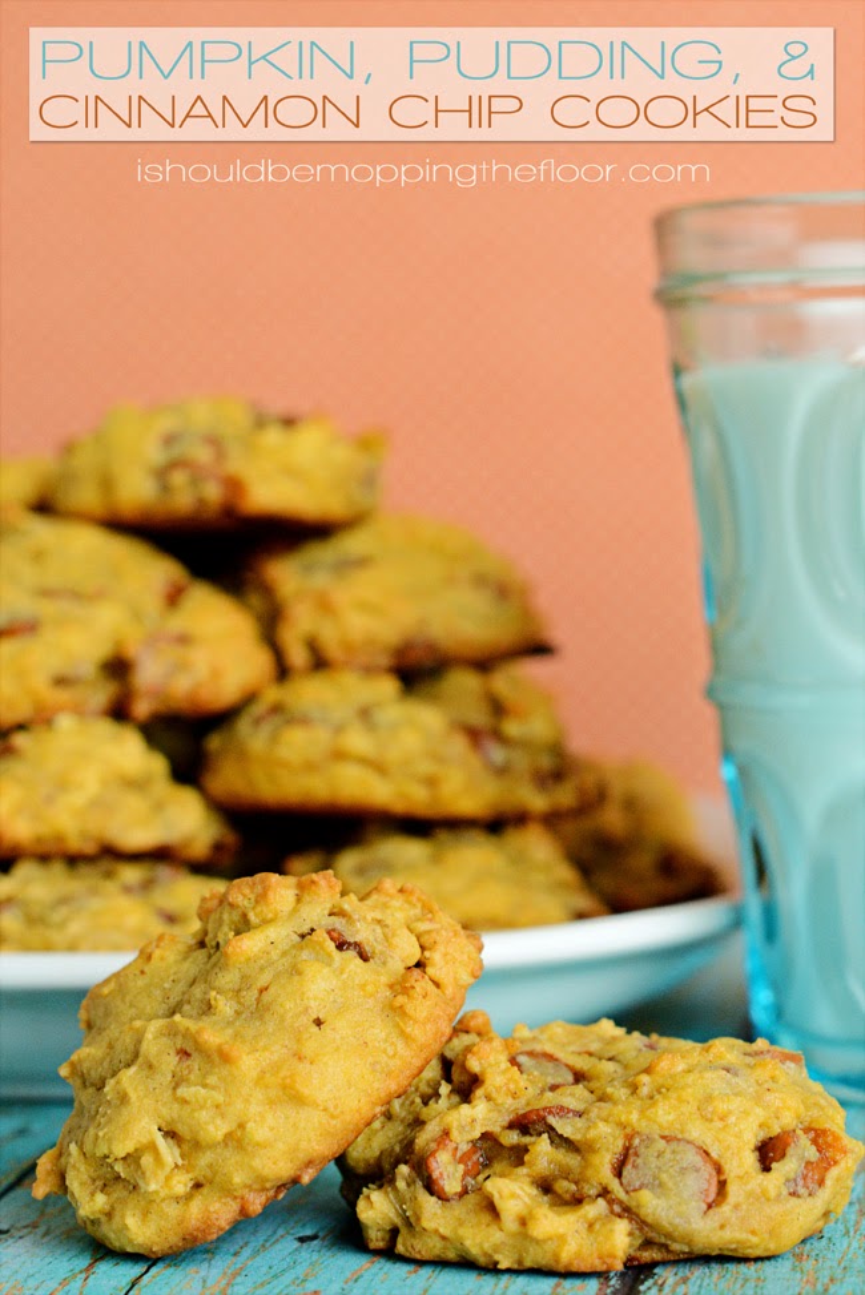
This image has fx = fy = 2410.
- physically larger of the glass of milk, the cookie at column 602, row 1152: The glass of milk.
